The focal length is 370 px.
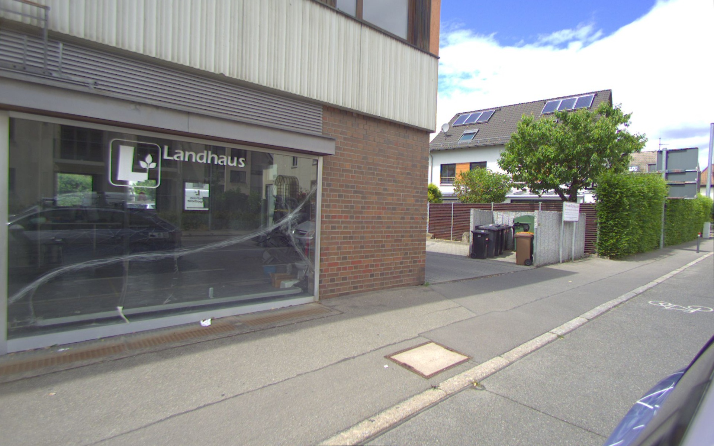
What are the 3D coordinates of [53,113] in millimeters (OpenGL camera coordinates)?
(-2975, 1009, -3677)

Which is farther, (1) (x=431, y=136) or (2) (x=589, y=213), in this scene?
(2) (x=589, y=213)

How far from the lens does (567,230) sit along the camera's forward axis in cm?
1214

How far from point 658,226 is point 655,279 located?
945cm

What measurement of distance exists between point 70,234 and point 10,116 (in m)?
11.0

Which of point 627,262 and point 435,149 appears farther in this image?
point 435,149

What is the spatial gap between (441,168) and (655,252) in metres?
17.6

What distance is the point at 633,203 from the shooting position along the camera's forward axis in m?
13.2

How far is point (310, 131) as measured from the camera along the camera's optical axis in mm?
5660

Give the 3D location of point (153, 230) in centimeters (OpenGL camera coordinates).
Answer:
(-749, -45, -1393)

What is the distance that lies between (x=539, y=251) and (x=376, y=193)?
6.88 metres

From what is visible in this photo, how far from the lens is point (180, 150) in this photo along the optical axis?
4529 mm

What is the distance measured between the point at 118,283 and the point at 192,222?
898cm

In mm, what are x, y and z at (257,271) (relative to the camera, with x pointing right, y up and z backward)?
(-2043, -1088, -7934)

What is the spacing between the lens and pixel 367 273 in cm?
649

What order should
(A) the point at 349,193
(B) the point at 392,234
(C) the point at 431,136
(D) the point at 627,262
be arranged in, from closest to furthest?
(A) the point at 349,193, (B) the point at 392,234, (C) the point at 431,136, (D) the point at 627,262

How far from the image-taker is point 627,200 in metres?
12.8

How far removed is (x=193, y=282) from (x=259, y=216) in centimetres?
657

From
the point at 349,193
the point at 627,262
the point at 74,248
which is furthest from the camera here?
the point at 627,262

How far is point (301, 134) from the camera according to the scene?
515 cm

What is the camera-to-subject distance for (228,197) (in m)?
15.5

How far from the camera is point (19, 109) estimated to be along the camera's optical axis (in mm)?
3550

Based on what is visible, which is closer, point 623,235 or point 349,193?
point 349,193
